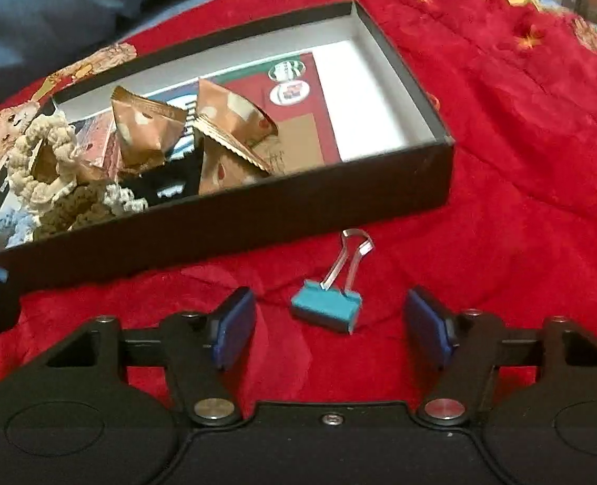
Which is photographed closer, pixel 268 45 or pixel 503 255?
pixel 503 255

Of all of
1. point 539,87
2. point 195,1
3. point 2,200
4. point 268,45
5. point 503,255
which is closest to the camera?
point 503,255

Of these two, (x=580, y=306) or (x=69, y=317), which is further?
(x=69, y=317)

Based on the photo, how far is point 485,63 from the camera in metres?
0.26

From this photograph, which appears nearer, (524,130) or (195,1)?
(524,130)

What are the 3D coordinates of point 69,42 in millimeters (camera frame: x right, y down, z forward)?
(-389, -312, 505)

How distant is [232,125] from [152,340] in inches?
5.96

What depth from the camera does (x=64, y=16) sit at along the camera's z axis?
0.46 metres

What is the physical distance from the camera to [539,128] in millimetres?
201

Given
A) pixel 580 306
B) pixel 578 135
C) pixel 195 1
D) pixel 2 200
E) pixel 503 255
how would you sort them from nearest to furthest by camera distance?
pixel 580 306
pixel 503 255
pixel 578 135
pixel 2 200
pixel 195 1

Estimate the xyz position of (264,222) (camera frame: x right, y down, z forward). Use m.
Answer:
(-0.016, -0.009, 0.186)

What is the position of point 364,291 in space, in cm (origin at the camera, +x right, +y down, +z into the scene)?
(2.9, 2.2, 17.2)

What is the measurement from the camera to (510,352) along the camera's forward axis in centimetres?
8.1

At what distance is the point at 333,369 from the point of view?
6.15 inches

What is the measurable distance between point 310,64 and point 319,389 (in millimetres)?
250

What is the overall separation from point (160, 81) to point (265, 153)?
17.1 cm

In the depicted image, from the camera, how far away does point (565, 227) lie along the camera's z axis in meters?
0.16

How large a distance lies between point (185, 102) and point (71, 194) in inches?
4.86

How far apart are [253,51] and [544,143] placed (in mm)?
253

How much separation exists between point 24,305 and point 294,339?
0.615 ft

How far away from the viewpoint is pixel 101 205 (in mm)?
210

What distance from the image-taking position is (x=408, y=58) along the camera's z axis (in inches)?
11.36

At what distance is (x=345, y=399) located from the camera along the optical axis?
5.78 inches
